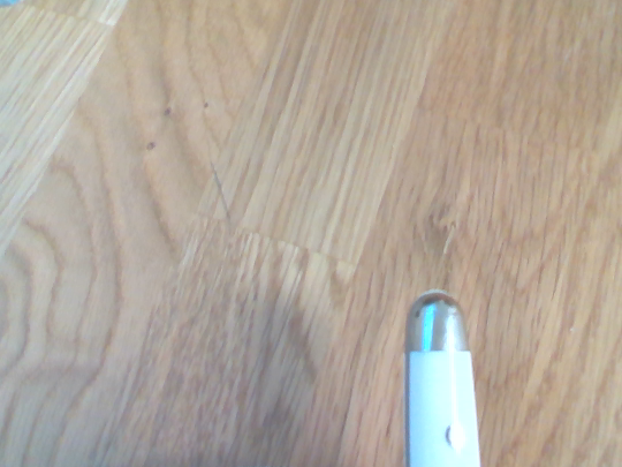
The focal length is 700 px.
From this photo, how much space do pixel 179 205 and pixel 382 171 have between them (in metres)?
0.063

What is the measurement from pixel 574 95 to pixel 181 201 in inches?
4.79

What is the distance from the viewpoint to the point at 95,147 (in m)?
0.222

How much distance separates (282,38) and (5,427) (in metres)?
0.144

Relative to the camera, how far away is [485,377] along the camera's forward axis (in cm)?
18.8

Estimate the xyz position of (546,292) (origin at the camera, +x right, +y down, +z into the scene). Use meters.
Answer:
(0.064, 0.016, 0.193)

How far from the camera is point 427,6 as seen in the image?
224 millimetres

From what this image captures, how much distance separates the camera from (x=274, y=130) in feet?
0.709

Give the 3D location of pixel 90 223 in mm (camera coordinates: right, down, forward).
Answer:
(-68, -3, 215)

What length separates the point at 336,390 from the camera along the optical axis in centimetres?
19.0

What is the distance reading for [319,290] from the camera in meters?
0.199

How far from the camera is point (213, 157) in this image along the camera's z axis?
0.216m

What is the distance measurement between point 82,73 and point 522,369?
16.5 cm

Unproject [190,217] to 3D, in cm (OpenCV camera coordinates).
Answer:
(-3.6, -0.5, 21.1)

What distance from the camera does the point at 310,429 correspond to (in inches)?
7.40

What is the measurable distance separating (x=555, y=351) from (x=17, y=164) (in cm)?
17.1

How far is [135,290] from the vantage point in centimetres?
20.6
